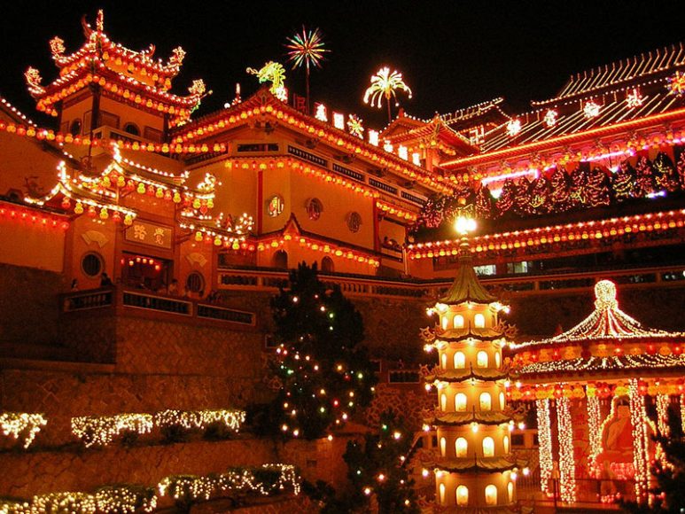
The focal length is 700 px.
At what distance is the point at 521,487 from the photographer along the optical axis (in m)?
18.2

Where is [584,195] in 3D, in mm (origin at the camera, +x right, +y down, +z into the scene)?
(10017, -2550, 28984)

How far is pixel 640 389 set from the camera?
15273mm

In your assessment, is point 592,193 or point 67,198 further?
point 592,193

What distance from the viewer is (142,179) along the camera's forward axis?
67.9 ft

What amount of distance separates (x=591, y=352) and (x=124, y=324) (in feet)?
35.7

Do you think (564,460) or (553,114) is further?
(553,114)

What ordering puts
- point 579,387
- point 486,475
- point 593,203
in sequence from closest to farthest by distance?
point 486,475, point 579,387, point 593,203

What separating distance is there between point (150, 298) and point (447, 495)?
29.4 feet

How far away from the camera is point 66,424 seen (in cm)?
1432

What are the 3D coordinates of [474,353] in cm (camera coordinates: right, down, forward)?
(262, 190, 1387)

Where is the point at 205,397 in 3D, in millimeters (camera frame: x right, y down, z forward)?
(-3575, 3656, 18219)

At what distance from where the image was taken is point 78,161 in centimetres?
2047

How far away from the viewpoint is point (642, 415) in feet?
49.7

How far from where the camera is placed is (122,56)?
25000 millimetres

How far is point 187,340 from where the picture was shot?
18.5 meters

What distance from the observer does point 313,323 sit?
56.9 ft

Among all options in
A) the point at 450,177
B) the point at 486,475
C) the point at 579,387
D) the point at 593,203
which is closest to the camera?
the point at 486,475

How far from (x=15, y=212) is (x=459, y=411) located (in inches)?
477

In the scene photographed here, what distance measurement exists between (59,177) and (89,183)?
1.11 meters

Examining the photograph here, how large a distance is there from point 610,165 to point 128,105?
880 inches

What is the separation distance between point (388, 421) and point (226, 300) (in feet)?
33.5

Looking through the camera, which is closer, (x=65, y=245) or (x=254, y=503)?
(x=254, y=503)
